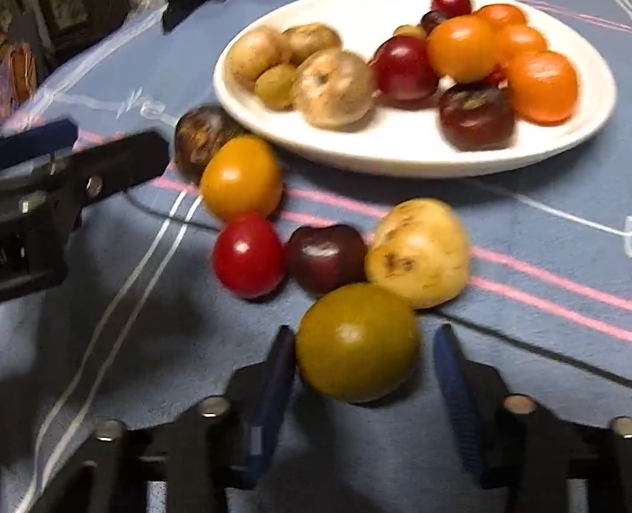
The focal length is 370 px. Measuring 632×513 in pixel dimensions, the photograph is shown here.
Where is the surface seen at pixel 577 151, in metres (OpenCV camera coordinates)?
(0.141, -0.057, 0.161)

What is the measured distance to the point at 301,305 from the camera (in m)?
0.15

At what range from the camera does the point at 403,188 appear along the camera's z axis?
17.0cm

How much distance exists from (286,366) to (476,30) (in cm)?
16.5

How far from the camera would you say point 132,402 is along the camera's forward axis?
13.7cm

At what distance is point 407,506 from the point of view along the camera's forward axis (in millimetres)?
98

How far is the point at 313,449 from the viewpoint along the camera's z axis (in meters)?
0.12

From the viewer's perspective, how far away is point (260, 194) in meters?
0.16

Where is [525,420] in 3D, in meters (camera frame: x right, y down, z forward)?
(0.044, 0.036, 0.066)

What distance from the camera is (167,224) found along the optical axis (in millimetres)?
188

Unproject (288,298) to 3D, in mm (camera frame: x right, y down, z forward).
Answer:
(-11, 17, 151)

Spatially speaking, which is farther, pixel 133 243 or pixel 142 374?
pixel 133 243

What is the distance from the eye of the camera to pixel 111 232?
0.625 feet

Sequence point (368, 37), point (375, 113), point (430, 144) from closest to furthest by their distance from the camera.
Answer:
point (430, 144)
point (375, 113)
point (368, 37)

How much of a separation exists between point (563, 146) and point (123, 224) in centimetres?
22.4

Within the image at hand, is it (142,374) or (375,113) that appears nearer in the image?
(142,374)

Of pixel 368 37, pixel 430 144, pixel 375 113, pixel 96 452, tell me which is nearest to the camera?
pixel 96 452

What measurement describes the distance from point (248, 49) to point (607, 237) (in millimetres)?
212

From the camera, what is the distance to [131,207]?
199mm

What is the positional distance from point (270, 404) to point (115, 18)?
5.215ft

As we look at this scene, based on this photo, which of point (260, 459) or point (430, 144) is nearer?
point (260, 459)

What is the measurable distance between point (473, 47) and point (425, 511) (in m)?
0.19
